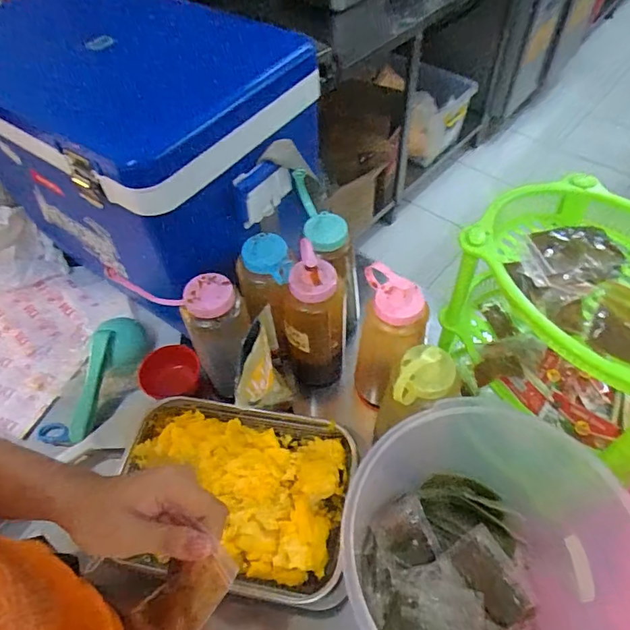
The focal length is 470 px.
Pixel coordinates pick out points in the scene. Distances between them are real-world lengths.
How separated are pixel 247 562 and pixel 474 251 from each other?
426 mm

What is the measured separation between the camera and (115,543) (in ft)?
1.039

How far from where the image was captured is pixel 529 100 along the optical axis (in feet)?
7.467

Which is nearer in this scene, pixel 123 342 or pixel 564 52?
pixel 123 342

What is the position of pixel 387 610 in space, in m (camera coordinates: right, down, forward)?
(0.083, 0.337, 0.540)

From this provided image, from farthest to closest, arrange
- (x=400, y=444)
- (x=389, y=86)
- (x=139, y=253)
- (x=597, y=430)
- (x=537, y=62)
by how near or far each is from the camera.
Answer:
1. (x=537, y=62)
2. (x=389, y=86)
3. (x=139, y=253)
4. (x=597, y=430)
5. (x=400, y=444)

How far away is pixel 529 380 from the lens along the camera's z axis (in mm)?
546

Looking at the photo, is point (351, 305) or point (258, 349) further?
point (351, 305)

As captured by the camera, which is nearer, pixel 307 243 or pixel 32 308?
pixel 307 243

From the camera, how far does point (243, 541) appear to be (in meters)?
0.539

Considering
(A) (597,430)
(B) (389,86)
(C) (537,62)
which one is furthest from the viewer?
(C) (537,62)

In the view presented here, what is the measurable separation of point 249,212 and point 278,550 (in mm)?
403

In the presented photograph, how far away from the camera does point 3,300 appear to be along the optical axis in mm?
873

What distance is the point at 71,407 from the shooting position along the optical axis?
0.739 m

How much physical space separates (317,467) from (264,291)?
0.237m

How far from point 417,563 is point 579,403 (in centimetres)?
26.4

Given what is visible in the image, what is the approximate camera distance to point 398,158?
177.7 centimetres

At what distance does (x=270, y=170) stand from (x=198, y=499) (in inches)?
15.81

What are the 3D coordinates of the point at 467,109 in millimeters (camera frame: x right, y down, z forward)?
(660, -887, 2046)

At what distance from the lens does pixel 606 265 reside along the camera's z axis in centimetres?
48.3

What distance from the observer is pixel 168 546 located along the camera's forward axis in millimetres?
310

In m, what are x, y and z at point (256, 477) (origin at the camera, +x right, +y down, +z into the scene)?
(-0.072, 0.200, 0.584)

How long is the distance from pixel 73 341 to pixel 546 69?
2.462m
